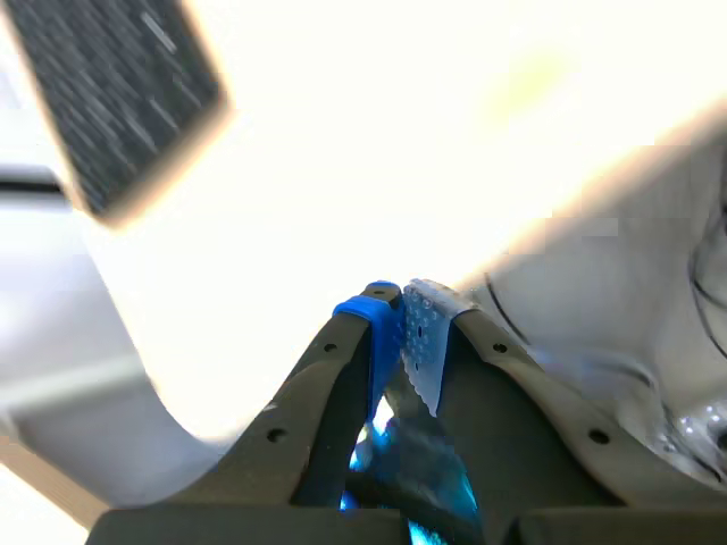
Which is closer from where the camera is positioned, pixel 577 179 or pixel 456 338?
pixel 456 338

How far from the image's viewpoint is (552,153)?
0.161 m

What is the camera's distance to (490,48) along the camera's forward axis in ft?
0.547

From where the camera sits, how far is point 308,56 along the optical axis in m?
0.206

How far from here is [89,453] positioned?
1.543 feet

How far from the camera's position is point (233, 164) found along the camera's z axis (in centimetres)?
23.5

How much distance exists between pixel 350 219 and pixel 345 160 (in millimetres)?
27

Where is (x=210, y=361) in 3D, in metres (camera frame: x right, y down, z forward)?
(-0.091, 0.046, 0.259)

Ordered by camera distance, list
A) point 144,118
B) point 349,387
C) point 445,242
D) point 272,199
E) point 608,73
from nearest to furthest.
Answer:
point 349,387
point 608,73
point 445,242
point 272,199
point 144,118

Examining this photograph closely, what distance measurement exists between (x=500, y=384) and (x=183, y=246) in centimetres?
22.7

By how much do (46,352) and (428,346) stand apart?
57.3 centimetres

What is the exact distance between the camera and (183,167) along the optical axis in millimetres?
252

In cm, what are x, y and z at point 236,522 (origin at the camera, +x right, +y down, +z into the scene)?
(-1.3, 2.4, 4.3)

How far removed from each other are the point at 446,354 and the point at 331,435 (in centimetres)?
3.1

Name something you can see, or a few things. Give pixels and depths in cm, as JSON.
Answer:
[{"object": "keyboard", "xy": [114, 102], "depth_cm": 27.4}]

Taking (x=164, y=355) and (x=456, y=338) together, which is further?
(x=164, y=355)

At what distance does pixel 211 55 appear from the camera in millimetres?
232

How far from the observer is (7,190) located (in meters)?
0.343
